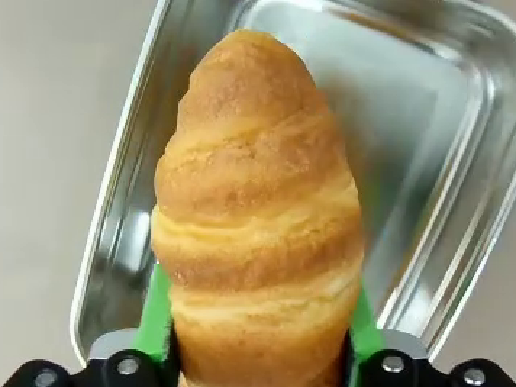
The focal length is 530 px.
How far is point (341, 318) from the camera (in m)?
0.112
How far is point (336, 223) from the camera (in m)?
0.112
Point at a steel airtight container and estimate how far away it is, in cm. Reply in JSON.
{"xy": [476, 136], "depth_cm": 19.4}
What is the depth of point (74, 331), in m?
0.192
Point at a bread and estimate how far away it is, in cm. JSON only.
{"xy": [254, 223], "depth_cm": 10.8}
